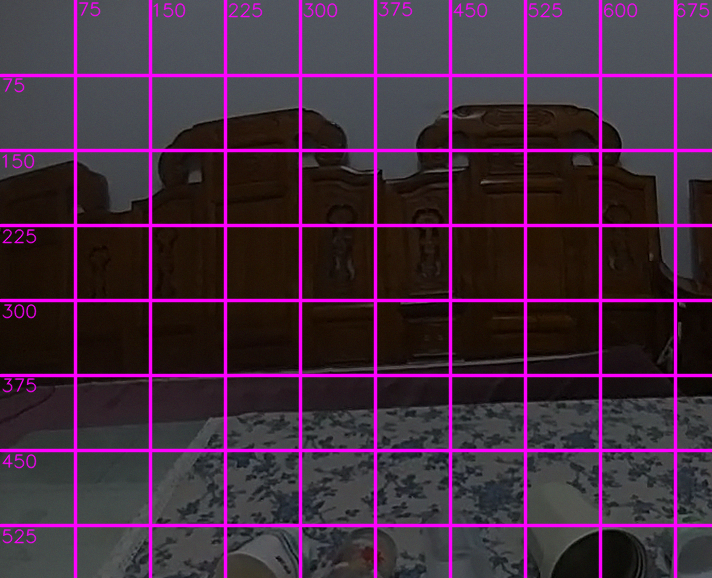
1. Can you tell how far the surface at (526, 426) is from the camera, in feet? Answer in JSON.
{"estimate_ft": 2.9}
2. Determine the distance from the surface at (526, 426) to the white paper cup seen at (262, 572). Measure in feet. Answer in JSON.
{"estimate_ft": 1.6}
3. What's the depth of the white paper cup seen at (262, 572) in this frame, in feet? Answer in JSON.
{"estimate_ft": 1.7}
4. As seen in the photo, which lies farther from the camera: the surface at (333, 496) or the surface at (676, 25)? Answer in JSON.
{"estimate": "surface at (676, 25)"}
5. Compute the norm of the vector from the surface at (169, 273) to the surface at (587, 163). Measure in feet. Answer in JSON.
{"estimate_ft": 3.7}
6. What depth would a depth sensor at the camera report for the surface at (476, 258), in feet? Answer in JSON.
{"estimate_ft": 5.4}
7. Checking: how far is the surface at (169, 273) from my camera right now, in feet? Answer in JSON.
{"estimate_ft": 5.8}
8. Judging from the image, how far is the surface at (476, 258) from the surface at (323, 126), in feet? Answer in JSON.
{"estimate_ft": 1.7}
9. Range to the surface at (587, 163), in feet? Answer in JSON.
{"estimate_ft": 5.3}
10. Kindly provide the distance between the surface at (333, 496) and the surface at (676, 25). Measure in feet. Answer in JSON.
{"estimate_ft": 5.0}
